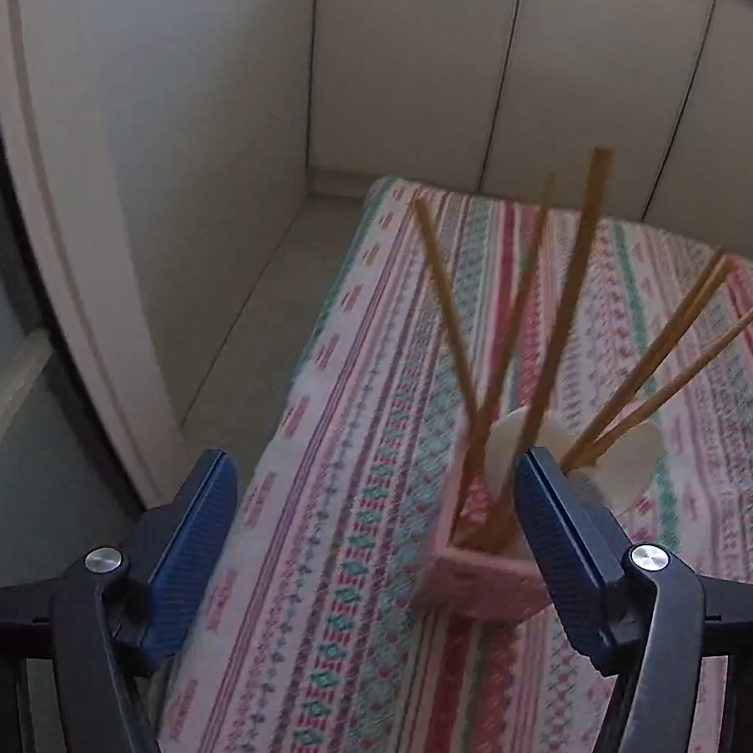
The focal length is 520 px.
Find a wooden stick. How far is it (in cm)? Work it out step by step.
Position in the image: (423, 210)
Edges: (419, 197), (476, 424)
Size in the image = sqrt((476 - 419)^2 + (424 - 197)^2) = 234 px
Actual size ≈ 10.9 cm
Distance = focal length * actual size / size in the image = 520 * 10.9 / 234 = 24.2 cm
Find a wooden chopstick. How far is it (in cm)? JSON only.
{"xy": [506, 345], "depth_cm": 22.5}
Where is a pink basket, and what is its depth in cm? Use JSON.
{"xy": [464, 583], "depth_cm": 22.6}
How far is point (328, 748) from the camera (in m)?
0.20
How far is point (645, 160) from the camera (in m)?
1.00
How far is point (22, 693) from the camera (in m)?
0.05
